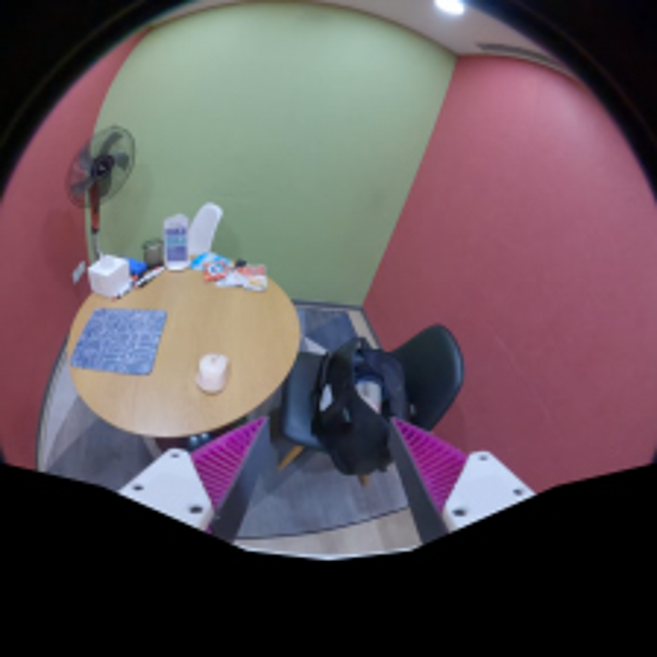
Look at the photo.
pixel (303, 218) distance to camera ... 63.8 in
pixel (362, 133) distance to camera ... 50.0 in
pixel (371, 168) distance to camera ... 57.4 in
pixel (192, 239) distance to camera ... 48.9 in
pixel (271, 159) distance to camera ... 50.9 in
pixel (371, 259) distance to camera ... 77.2 in
